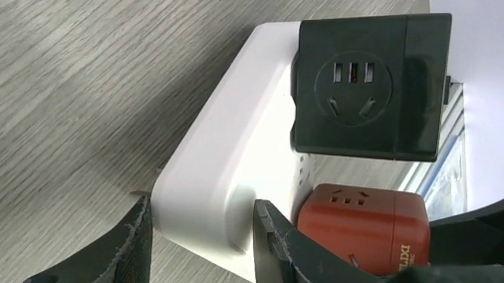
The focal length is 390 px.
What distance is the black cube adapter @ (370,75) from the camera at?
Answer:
~6 in
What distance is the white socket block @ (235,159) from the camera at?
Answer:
~6 in
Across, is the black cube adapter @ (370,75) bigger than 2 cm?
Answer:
yep
